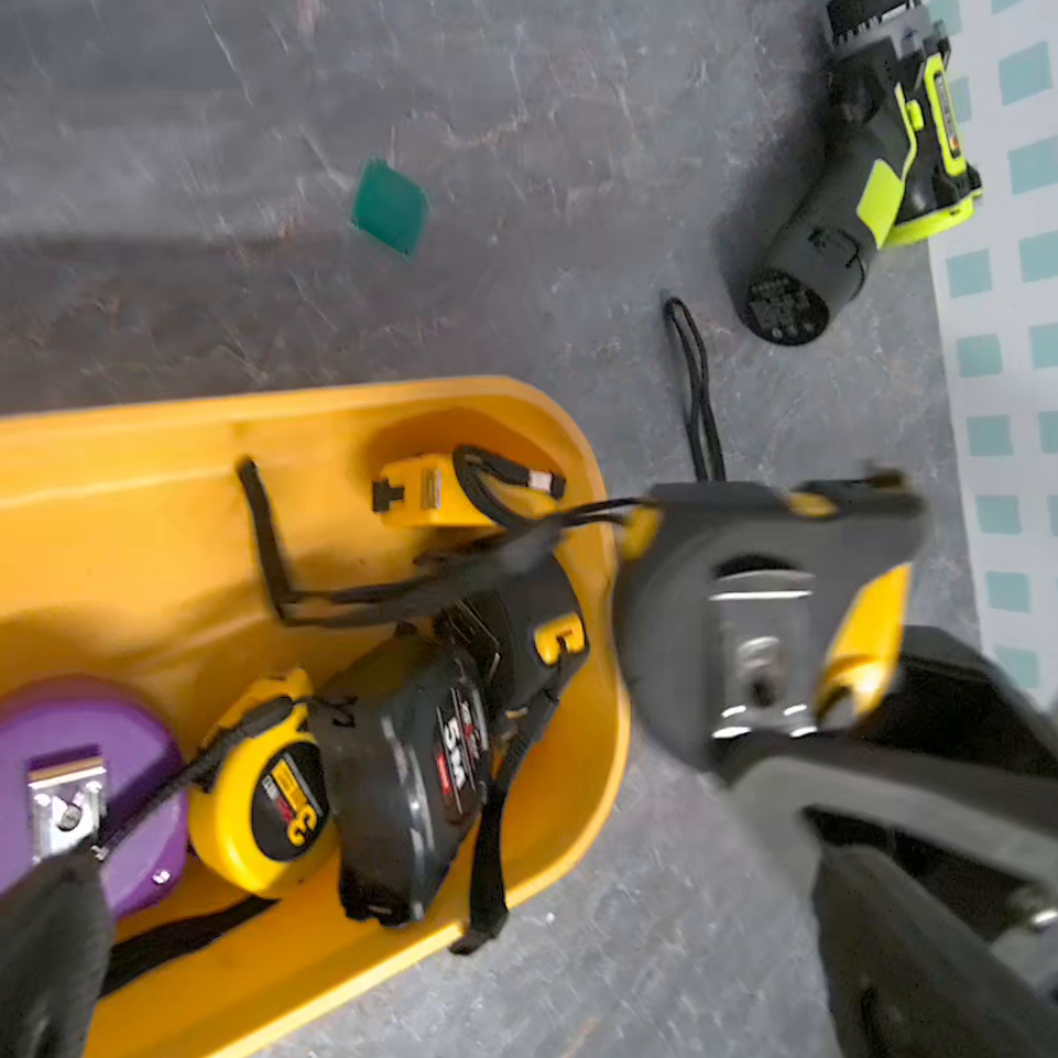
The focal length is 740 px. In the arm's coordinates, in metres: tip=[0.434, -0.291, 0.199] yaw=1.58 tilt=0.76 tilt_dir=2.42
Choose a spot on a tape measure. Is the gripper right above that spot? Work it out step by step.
Tape measure: at (264, 836)
Where the gripper would land: (155, 684)
Offset right in the picture ≈ 0.026 m
Offset up in the picture ≈ -0.041 m
Picture right, in the arm's axes = (cos(yaw), sin(yaw)) = (cos(1.58), sin(1.58)) = (-0.009, 1.000)
Picture up, in the arm's axes = (-sin(yaw), cos(yaw)) = (-1.000, -0.009)
Move = offset right · picture right + offset up · picture up = 0.026 · (-0.009, 1.000) + (-0.041) · (-1.000, -0.009) = (0.041, 0.026) m
New position = tip + move = (0.434, -0.291) + (0.041, 0.026) = (0.475, -0.265) m
Distance to move = √(0.041² + 0.026²) = 0.049 m
Lined up (within 0.02 m)? 0.049 ≥ 0.02, so no
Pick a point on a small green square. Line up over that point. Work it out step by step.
Small green square: at (389, 211)
Where the gripper would land: (155, 684)
Offset right in the picture ≈ 0.086 m
Offset up in the picture ≈ 0.169 m
Picture right, in the arm's axes = (cos(yaw), sin(yaw)) = (cos(1.58), sin(1.58)) = (-0.009, 1.000)
Picture up, in the arm's axes = (-sin(yaw), cos(yaw)) = (-1.000, -0.009)
Move = offset right · picture right + offset up · picture up = 0.086 · (-0.009, 1.000) + 0.169 · (-1.000, -0.009) = (-0.170, 0.084) m
New position = tip + move = (0.434, -0.291) + (-0.170, 0.084) = (0.264, -0.207) m
Distance to move = √((-0.170)² + 0.084²) = 0.190 m
Lined up before the move (within 0.02 m)? 0.190 ≥ 0.02, so no
